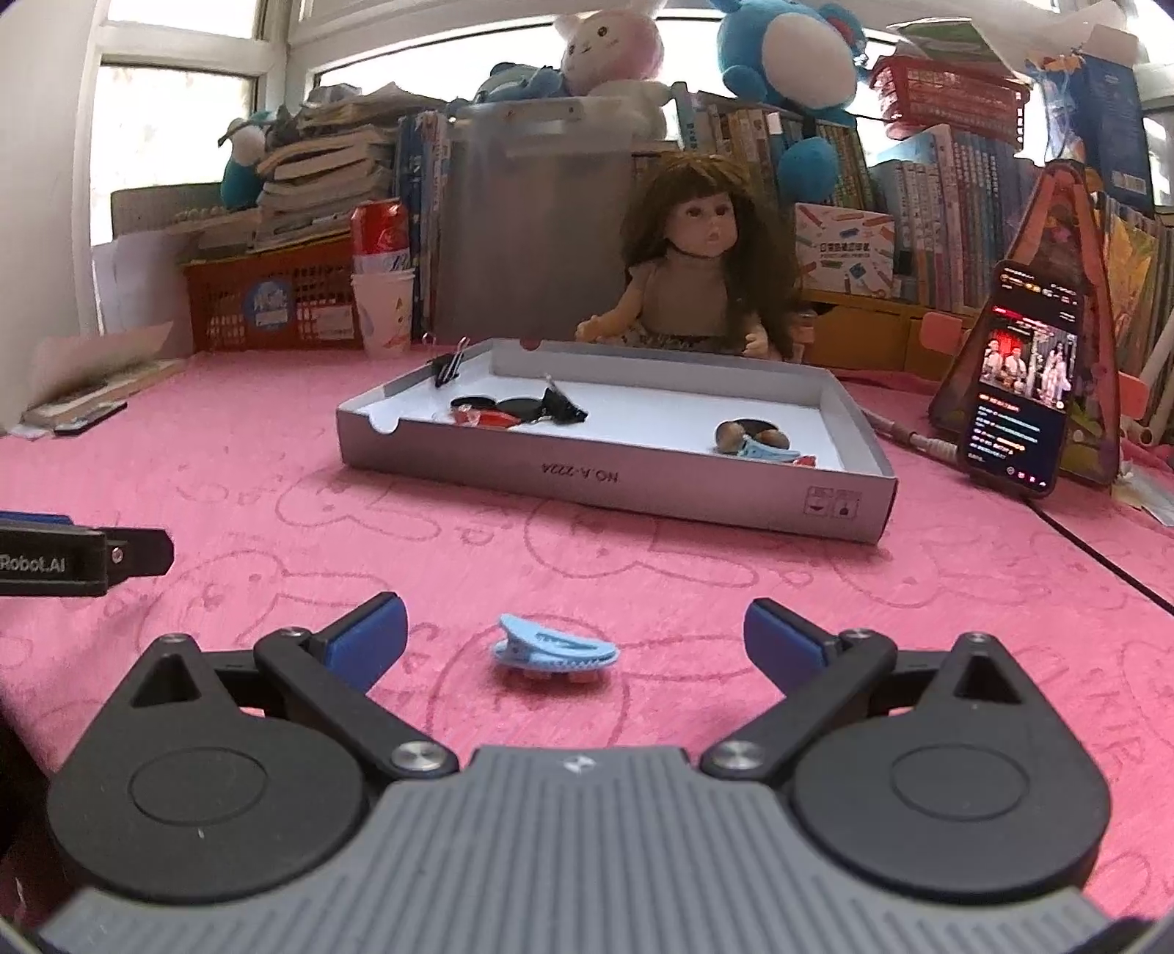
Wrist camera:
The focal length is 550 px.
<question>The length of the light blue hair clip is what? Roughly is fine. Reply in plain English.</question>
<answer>Maybe 34 mm.</answer>
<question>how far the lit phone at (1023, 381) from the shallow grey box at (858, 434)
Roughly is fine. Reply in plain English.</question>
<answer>About 143 mm.</answer>
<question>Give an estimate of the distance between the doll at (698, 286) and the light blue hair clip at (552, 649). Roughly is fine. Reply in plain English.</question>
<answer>The distance is about 421 mm.</answer>
